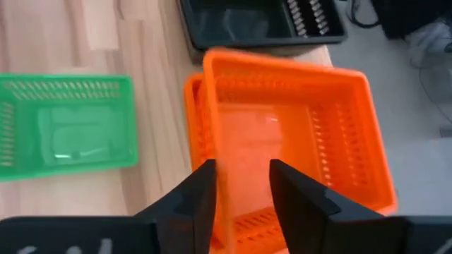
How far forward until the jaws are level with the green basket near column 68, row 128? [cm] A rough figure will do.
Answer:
19
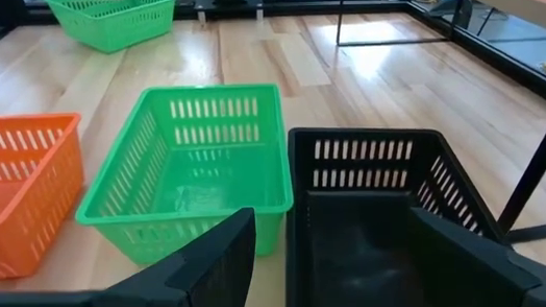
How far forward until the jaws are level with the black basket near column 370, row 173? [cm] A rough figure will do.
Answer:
15
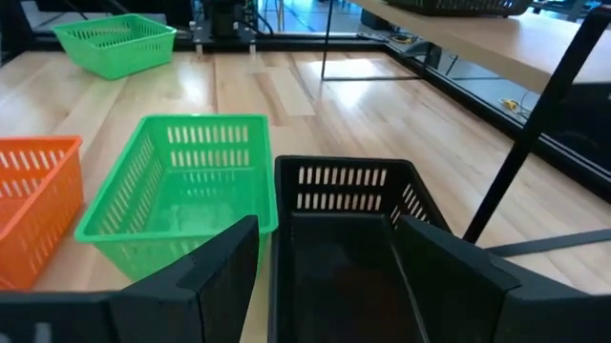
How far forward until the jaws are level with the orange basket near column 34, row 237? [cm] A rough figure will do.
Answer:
7
